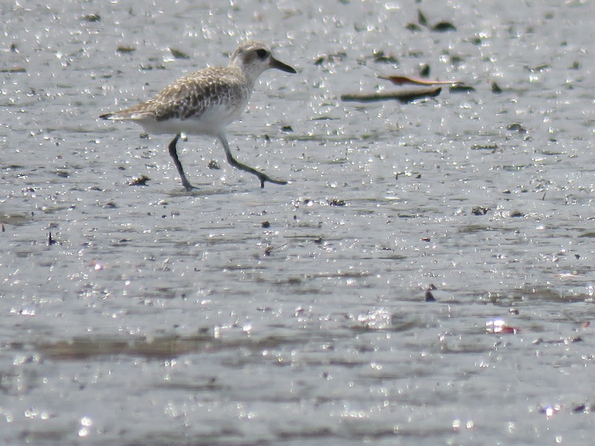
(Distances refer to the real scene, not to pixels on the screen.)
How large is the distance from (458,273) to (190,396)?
212 cm

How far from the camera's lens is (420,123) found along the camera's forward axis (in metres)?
10.2

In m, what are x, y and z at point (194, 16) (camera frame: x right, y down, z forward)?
(-1.18, -2.37, 14.72)

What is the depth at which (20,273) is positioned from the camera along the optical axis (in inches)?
231

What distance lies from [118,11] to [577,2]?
18.4 feet

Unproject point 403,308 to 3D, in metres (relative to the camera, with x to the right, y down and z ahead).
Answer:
(0.45, 0.36, 5.40)

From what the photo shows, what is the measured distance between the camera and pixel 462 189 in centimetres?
811

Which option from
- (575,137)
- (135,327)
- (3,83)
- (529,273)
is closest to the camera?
(135,327)

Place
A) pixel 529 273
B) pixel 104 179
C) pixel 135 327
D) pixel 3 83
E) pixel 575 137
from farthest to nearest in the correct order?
pixel 3 83 > pixel 575 137 > pixel 104 179 > pixel 529 273 > pixel 135 327

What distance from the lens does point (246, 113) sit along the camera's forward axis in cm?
1080

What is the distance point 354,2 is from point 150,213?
28.4ft

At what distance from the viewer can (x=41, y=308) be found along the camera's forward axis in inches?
209

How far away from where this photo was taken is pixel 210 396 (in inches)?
168

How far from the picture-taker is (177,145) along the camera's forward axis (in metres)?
9.92

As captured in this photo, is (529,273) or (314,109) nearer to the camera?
(529,273)

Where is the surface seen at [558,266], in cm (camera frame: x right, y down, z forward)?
(126, 21, 618)

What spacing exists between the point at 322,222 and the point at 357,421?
3.16 meters

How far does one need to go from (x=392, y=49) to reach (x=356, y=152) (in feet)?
13.8

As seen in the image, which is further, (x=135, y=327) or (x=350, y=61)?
(x=350, y=61)

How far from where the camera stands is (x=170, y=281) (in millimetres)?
5795

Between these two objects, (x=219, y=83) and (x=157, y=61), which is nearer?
(x=219, y=83)

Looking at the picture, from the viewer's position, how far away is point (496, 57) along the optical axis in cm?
1294

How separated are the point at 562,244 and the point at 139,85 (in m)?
5.89
